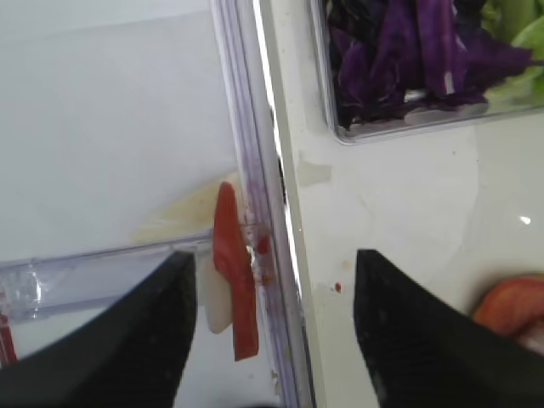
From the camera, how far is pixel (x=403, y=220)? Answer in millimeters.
259mm
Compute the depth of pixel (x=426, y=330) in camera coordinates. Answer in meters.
0.075m
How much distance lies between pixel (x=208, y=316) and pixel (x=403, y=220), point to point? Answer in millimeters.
133mm
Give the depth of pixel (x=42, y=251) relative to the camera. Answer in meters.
0.253m
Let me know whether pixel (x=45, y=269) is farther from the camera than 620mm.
No
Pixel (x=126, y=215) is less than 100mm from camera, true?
No
